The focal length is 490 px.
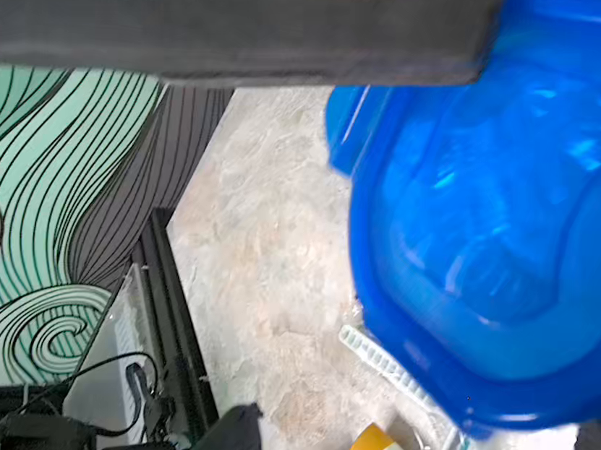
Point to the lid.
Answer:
(541, 206)

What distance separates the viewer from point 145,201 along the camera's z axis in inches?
26.60

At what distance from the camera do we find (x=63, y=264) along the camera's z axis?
69.1 centimetres

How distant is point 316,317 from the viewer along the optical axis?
0.368 meters

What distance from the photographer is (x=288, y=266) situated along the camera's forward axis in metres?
0.409

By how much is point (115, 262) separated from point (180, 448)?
32.2 cm

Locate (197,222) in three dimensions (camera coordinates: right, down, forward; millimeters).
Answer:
(-103, -6, 569)

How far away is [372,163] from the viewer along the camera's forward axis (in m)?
0.115

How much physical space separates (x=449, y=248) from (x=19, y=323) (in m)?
0.729

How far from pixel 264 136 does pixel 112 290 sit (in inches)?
14.32

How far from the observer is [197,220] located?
570 mm

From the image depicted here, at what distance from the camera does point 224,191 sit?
1.745 ft

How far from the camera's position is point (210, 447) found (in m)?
0.093

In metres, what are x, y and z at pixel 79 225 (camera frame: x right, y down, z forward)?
(-0.255, -0.006, 0.664)

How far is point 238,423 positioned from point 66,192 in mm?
595
